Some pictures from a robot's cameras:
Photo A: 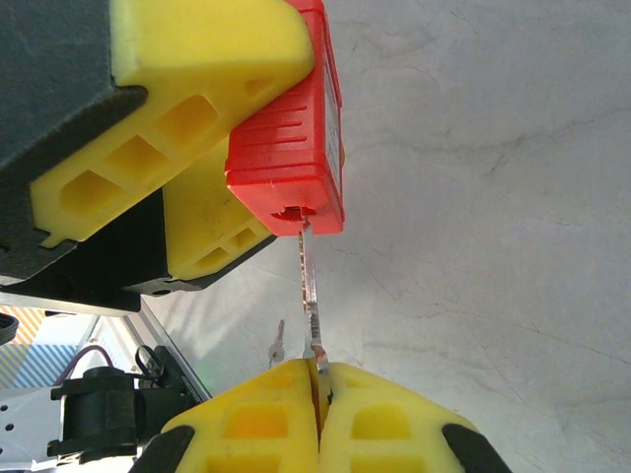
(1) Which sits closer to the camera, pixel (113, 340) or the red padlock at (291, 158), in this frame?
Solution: red padlock at (291, 158)
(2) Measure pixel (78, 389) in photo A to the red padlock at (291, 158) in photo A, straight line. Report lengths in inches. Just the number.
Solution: 15.8
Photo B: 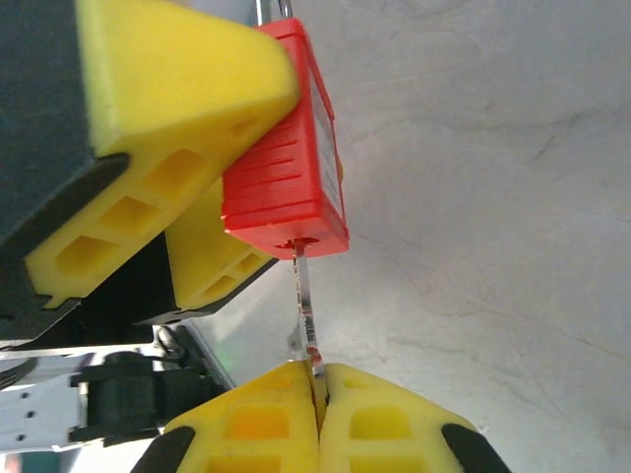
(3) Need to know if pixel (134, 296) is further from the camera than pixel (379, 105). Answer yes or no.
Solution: No.
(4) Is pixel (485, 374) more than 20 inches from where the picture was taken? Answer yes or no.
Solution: No.
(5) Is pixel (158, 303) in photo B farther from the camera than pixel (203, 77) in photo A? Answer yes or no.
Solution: Yes.
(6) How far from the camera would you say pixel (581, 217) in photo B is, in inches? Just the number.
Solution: 10.1
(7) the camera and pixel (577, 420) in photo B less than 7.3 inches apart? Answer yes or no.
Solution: No.
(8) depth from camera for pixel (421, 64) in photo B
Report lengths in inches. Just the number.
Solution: 14.2
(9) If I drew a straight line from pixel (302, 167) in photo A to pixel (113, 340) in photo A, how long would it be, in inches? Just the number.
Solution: 26.0
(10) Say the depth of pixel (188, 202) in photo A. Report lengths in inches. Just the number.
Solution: 4.6
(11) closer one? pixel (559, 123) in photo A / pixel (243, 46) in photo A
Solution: pixel (243, 46) in photo A
